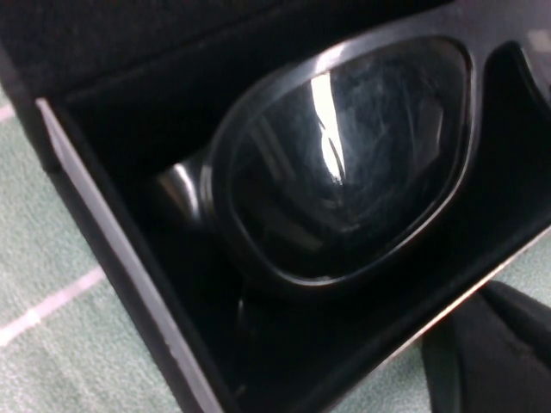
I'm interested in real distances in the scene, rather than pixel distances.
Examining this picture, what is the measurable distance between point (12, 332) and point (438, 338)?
78 millimetres

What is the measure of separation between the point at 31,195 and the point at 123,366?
0.04 meters

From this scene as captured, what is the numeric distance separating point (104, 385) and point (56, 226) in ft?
0.11

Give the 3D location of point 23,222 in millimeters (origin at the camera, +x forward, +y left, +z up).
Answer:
(104, 49, -2)

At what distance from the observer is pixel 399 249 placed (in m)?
0.10

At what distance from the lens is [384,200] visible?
9.6 centimetres

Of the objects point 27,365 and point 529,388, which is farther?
point 27,365

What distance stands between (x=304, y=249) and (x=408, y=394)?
0.04m

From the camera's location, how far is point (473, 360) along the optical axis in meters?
0.08

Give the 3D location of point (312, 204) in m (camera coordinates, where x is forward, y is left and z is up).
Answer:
(0.091, -0.007, 0.002)

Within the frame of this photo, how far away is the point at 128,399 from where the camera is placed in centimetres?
10.1

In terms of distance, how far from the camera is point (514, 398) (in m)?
0.07

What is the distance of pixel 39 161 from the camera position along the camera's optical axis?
0.350 feet

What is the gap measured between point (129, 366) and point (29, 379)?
18mm

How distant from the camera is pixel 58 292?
0.336 ft

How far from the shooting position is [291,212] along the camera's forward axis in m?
0.09

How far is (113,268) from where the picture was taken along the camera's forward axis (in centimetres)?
10.2

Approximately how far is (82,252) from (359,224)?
55mm

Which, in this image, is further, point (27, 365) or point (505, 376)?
point (27, 365)

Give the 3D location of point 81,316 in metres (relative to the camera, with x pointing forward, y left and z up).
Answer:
(0.102, 0.037, -0.020)
